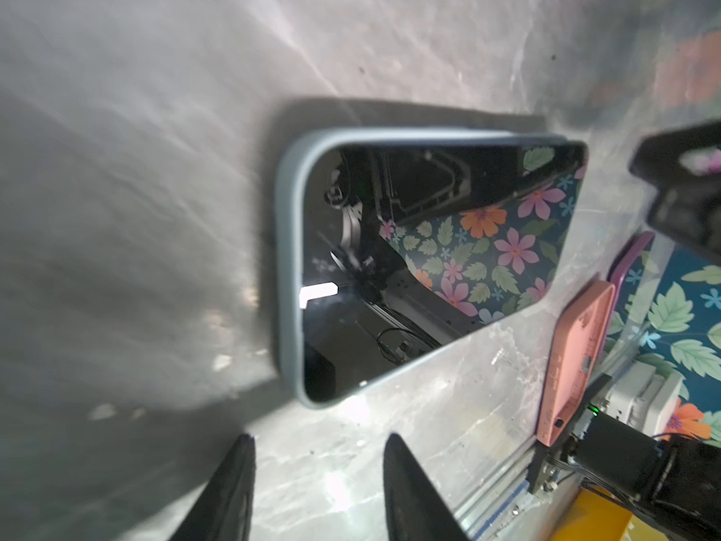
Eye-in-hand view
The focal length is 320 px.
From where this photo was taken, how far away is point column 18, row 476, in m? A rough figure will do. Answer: I'd say 0.06 m.
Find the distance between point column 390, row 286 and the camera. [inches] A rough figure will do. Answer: It's about 4 in away.
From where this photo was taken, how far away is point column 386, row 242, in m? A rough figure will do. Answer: That's 0.10 m.
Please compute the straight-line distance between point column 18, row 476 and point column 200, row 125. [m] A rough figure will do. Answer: The distance is about 0.08 m.
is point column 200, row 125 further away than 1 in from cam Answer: Yes.
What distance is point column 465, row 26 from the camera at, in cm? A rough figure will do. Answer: I'd say 10 cm.
